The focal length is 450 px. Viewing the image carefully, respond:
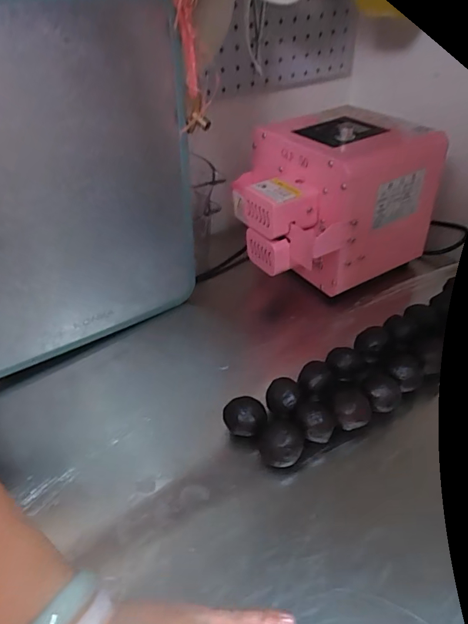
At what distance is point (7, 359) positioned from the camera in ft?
1.644

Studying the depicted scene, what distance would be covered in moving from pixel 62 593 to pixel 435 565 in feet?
0.868

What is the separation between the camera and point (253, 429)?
1.395 ft

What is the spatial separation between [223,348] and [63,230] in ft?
0.837

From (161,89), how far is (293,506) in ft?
1.358

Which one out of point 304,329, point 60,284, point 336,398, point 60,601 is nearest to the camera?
point 60,601

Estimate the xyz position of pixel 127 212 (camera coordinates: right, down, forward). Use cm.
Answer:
(-11.9, -11.2, 50.2)

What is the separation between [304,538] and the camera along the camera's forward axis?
36.1 centimetres

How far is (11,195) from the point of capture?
411 millimetres

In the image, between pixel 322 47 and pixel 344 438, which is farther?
pixel 322 47

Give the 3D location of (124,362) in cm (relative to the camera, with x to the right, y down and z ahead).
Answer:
(-13.9, 6.4, 56.8)

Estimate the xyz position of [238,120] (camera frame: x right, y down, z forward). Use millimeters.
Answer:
(7, -283, 659)

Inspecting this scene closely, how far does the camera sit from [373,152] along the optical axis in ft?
1.628

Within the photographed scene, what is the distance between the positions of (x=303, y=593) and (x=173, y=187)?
41.7 centimetres

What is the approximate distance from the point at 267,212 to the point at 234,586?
1.223 feet

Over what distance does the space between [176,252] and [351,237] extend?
0.218 m

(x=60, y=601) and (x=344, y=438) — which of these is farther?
(x=344, y=438)

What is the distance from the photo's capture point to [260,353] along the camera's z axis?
60.5cm

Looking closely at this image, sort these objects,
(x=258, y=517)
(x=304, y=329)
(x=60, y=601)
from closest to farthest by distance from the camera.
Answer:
(x=60, y=601) < (x=258, y=517) < (x=304, y=329)

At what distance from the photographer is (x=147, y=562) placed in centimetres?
34.7

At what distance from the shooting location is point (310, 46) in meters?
0.658

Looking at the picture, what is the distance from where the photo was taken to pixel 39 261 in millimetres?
460

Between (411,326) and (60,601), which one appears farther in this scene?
(411,326)
